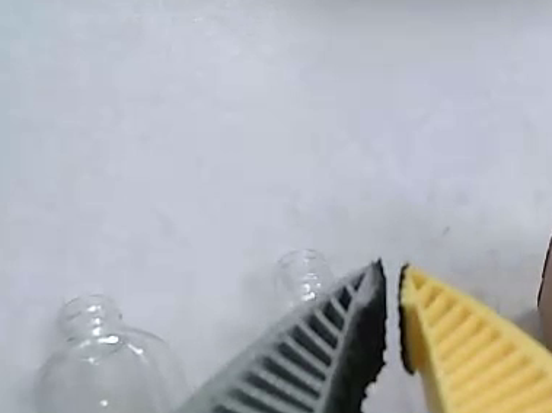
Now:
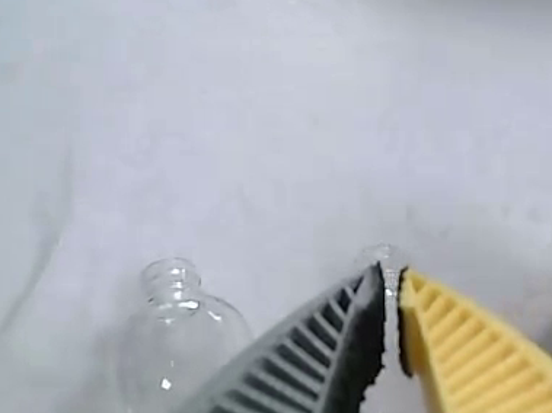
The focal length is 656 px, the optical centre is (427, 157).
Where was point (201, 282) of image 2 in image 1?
[122, 316]
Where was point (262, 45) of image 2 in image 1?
[172, 65]
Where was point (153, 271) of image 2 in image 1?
[70, 310]
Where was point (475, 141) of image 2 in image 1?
[398, 132]
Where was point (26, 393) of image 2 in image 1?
out of view
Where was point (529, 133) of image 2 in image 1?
[452, 116]
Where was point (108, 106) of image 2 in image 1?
[15, 149]
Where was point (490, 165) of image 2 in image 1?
[414, 153]
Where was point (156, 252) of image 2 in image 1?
[74, 290]
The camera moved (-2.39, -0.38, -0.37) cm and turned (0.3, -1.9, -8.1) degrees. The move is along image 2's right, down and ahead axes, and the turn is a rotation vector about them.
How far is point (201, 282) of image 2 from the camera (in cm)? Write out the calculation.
Match in image 1: (122, 316)
Lens distortion: small
Without the rotation = (122, 316) rotated by (-0.3, 1.9, 8.1) degrees = (128, 275)
Disparity in x = 128 − 201 = -73 px
Pixels from centre = 128 − 427 = -299 px
Depth = (focal length × move right − pixels from centre × move ahead) ÷ disparity = (656 × (-2.39) − (-299) × (-0.37)) ÷ (-73) = (-1567.84 − 110.63) ÷ (-73) = -1678.47 ÷ (-73) = 23.0 cm
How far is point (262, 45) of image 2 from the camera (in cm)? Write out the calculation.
Match in image 1: (172, 65)
Lens distortion: small
Without the rotation = (172, 65) rotated by (-0.3, 1.9, 8.1) degrees = (212, 37)
Disparity in x = 212 − 262 = -50 px
Pixels from centre = 212 − 427 = -215 px
Depth = (focal length × move right − pixels from centre × move ahead) ÷ disparity = (656 × (-2.39) − (-215) × (-0.37)) ÷ (-50) = (-1567.84 − 79.55) ÷ (-50) = -1647.39 ÷ (-50) = 32.9 cm
